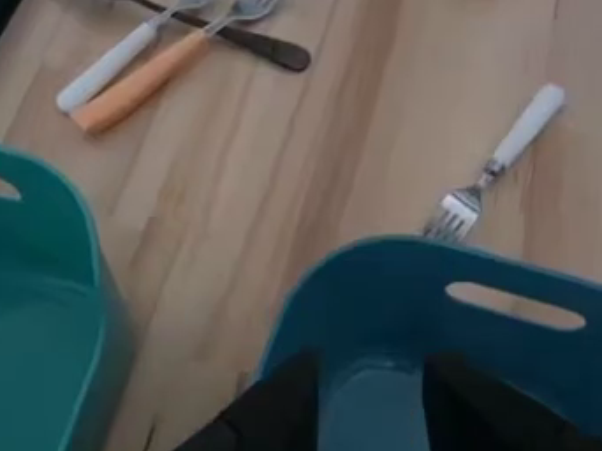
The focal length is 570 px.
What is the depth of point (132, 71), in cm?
40.2
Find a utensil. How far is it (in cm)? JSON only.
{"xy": [456, 215], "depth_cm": 36.4}
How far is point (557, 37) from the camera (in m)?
0.422
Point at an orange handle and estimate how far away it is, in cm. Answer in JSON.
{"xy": [111, 106], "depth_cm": 38.1}
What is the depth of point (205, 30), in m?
0.408
